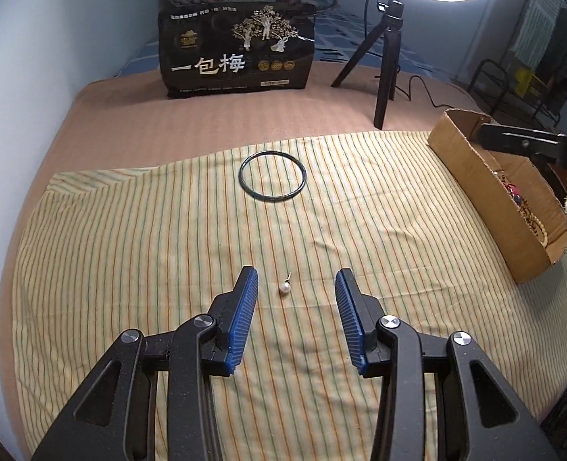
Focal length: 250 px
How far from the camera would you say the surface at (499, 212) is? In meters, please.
0.213 meters

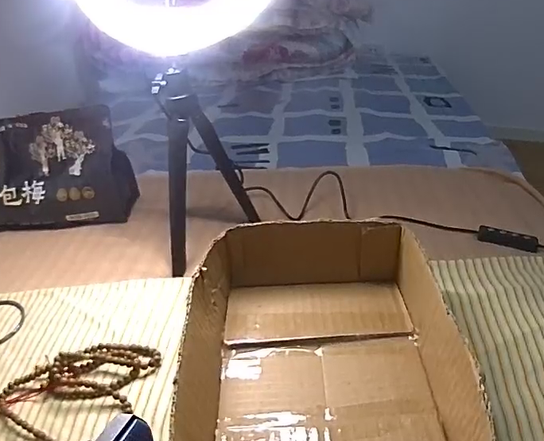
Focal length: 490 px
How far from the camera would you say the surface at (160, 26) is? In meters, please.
0.430 meters

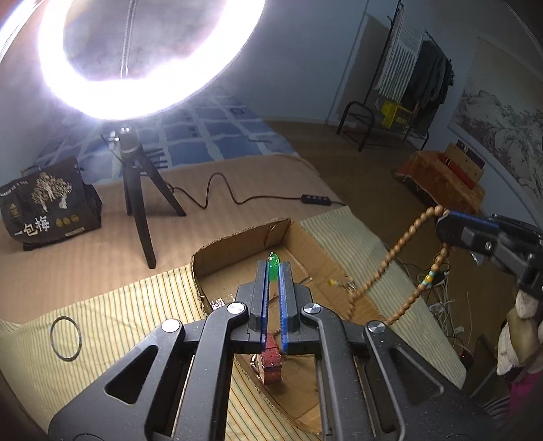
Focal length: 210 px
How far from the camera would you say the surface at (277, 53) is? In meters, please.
1.243 meters

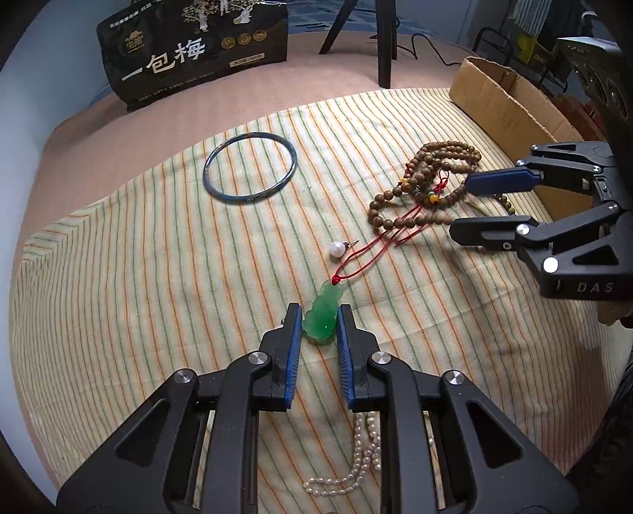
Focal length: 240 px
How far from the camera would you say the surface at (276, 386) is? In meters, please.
0.070 meters

